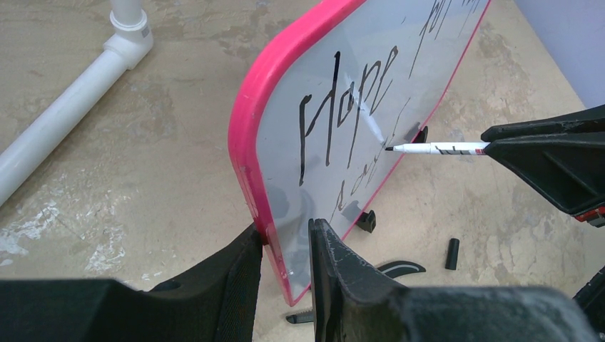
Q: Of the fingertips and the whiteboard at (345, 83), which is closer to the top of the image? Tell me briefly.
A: The whiteboard at (345, 83) is nearer the top of the image than the fingertips.
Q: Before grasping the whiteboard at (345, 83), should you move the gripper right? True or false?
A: true
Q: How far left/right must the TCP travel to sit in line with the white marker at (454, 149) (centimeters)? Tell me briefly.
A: It comes to 12.5 cm to the right.
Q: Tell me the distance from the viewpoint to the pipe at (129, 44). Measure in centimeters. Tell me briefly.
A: The depth is 31.6 cm.
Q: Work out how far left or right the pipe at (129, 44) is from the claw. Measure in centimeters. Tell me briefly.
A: Estimate: 17.7 cm to the left.
